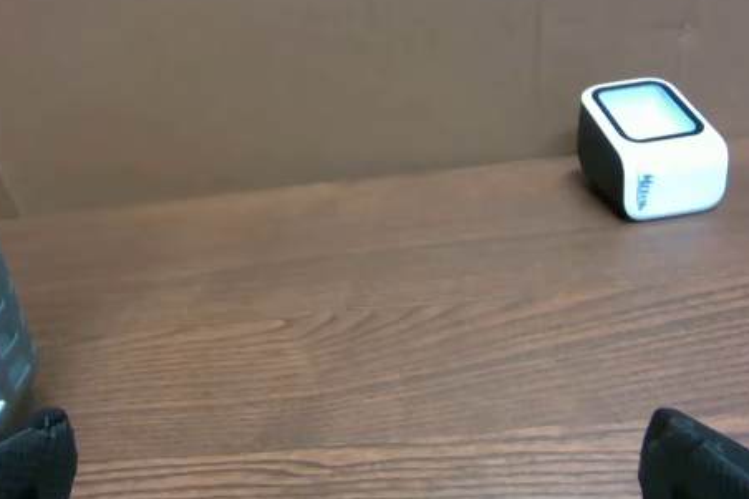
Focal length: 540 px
Fingertips to the white barcode scanner, what's the distance?
(A) 27.6 cm
(B) 44.4 cm
(C) 71.4 cm
(B) 44.4 cm

